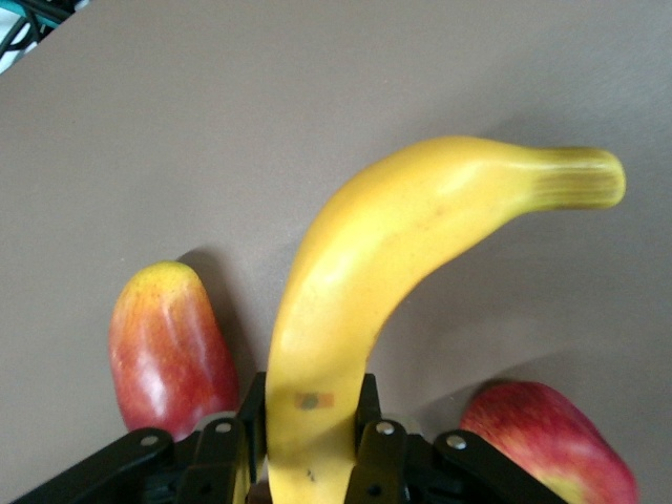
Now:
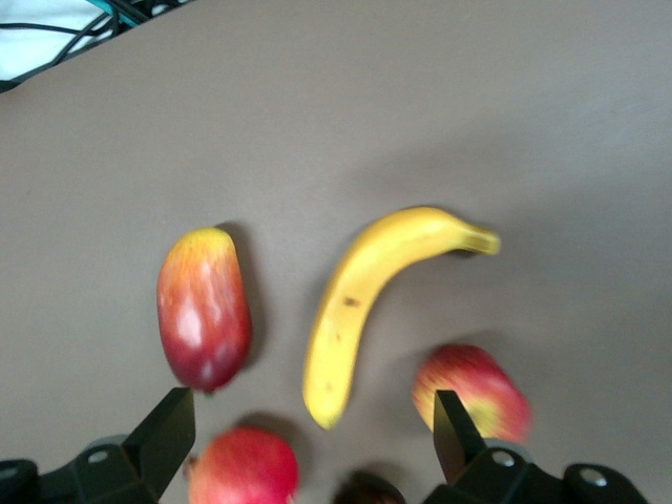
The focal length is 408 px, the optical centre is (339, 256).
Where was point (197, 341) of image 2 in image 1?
[159, 412]
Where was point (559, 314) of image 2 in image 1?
[653, 324]
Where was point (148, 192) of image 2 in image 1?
[100, 226]
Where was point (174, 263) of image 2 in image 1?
[121, 314]
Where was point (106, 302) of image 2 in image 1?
[73, 362]
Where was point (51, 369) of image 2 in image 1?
[26, 444]
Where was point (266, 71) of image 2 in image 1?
[214, 55]
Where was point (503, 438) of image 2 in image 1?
out of view
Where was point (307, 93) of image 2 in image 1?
[267, 73]
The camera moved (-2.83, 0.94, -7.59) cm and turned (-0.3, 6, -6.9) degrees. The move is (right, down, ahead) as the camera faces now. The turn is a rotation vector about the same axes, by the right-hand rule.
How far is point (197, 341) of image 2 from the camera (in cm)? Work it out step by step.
Same point in image 1: (159, 412)
Lens distortion: small
Without the rotation = (159, 412) rotated by (0.3, -6, 6.9) degrees = (87, 392)
Shift in x = 87 - 197 = -110 px
Pixels from centre = 87 - 339 = -252 px
Depth = (focal length · move right - pixels from centre · move ahead) / shift = (408 · (-2.83) - (-252) · (-7.59)) / (-110) = (-1154.64 - 1912.68) / (-110) = -3067.32 / (-110) = 27.9 cm
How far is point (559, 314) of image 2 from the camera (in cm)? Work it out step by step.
Same point in image 1: (653, 324)
Lens distortion: small
Without the rotation = (653, 324) rotated by (0.3, -6, 6.9) degrees = (580, 349)
Shift in y = 349 - 314 = 35 px
Pixels from centre = 349 - 256 = 93 px
Depth = (focal length · move down - pixels from centre · move ahead) / shift = (408 · 0.94 - 93 · (-7.59)) / 35 = (383.52 - (-705.87)) / 35 = 1089.39 / 35 = 31.1 cm
